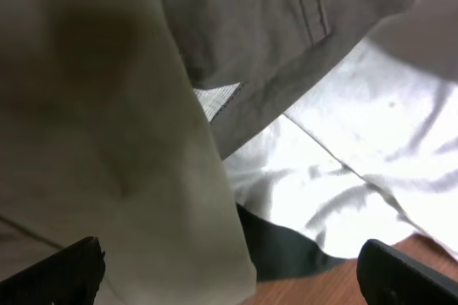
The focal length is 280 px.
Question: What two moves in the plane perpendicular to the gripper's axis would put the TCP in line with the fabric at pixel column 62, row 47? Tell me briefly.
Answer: Go 6.1 cm left and 6.5 cm up.

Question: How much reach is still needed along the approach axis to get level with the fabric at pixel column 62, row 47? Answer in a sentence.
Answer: To be level with the fabric at pixel column 62, row 47, the gripper must still advance 3.3 cm.

